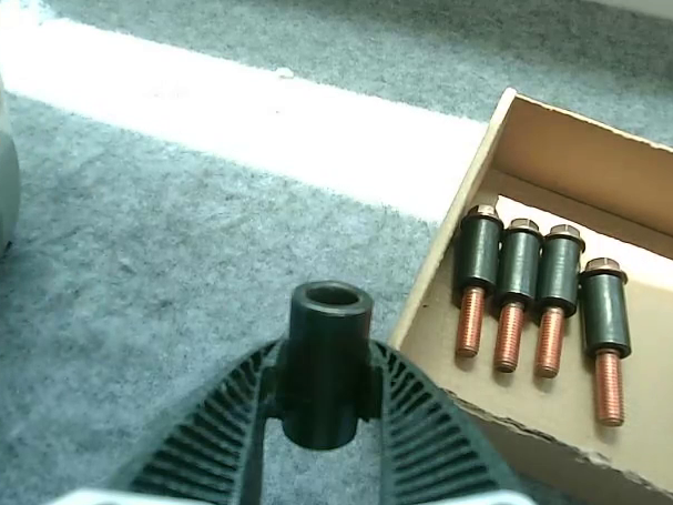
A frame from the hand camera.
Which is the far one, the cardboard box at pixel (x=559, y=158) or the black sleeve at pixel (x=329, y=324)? cardboard box
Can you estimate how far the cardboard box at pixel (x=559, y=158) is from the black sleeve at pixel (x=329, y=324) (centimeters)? 19.7
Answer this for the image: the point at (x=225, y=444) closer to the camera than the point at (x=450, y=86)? Yes.
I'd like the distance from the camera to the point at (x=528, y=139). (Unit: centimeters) 25.4
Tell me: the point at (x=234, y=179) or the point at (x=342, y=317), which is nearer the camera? point at (x=342, y=317)
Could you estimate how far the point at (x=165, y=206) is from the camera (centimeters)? 25.1
